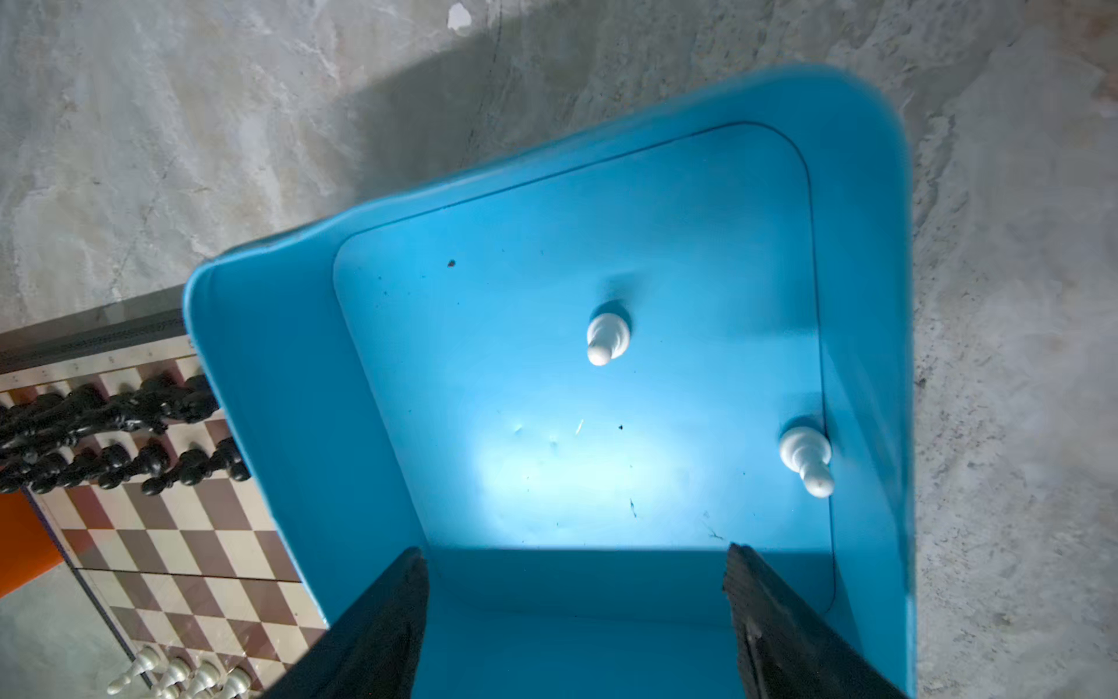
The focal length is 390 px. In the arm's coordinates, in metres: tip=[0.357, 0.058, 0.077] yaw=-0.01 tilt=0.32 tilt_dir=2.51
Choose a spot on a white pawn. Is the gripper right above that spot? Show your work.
White pawn: at (145, 661)
Where the gripper would land: (613, 429)
Error right in the picture ≈ -0.333 m
Error up in the picture ≈ -0.208 m
Picture right, in the arm's axes = (cos(yaw), sin(yaw)) = (cos(-0.01), sin(-0.01)) = (1.000, -0.010)
Picture up, in the arm's axes = (-sin(yaw), cos(yaw)) = (0.010, 1.000)
Move = error right × picture right + error up × picture up = -0.333 × (1.000, -0.010) + (-0.208) × (0.010, 1.000) = (-0.335, -0.205) m
New position = tip + move = (0.357, 0.058) + (-0.335, -0.205) = (0.022, -0.147) m
Length of the move = √((-0.335)² + (-0.205)²) = 0.393 m
Lined up (within 0.02 m)? 0.393 ≥ 0.02, so no
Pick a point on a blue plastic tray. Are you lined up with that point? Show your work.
Blue plastic tray: at (428, 420)
Where the gripper would land: (613, 429)
Error right in the picture ≈ -0.084 m
Error up in the picture ≈ -0.006 m (measured parallel to the ground, though from here the point appears above the landing spot)
Picture right, in the arm's axes = (cos(yaw), sin(yaw)) = (cos(-0.01), sin(-0.01)) = (1.000, -0.010)
Picture up, in the arm's axes = (-sin(yaw), cos(yaw)) = (0.010, 1.000)
Move = error right × picture right + error up × picture up = -0.084 × (1.000, -0.010) + (-0.006) × (0.010, 1.000) = (-0.084, -0.005) m
New position = tip + move = (0.357, 0.058) + (-0.084, -0.005) = (0.273, 0.053) m
Length of the move = √((-0.084)² + (-0.005)²) = 0.084 m
Lined up (within 0.02 m)? 0.084 ≥ 0.02, so no
